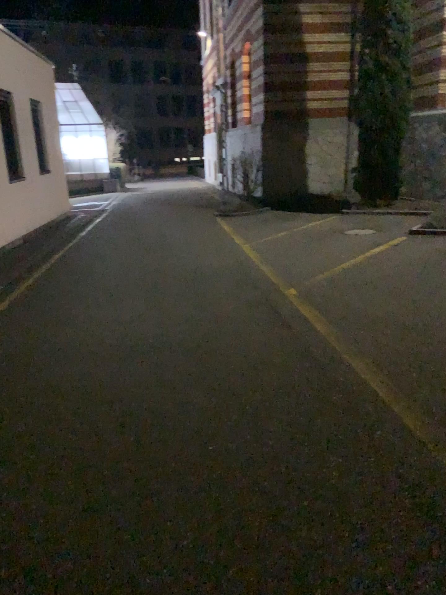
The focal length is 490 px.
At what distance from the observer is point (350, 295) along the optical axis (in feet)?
16.0

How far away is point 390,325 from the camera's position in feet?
13.4

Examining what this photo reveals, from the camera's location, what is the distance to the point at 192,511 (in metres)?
2.16

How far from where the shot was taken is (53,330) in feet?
14.8

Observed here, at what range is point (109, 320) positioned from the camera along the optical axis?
466cm

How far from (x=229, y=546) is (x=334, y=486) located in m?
0.58

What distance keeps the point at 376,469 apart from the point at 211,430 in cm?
91

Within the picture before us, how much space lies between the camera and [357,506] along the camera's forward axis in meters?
2.11

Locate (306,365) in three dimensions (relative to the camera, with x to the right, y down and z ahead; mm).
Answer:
(601, 525, 3498)

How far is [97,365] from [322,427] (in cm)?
182

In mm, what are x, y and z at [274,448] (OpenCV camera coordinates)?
(271, 819, 2562)

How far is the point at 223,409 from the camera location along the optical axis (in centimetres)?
299

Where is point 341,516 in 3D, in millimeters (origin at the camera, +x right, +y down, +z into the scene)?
(501, 943, 2066)

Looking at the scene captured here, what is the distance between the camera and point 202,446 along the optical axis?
2.63m

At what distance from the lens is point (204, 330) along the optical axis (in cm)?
429

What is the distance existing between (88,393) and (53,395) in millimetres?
227

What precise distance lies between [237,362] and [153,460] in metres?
1.23
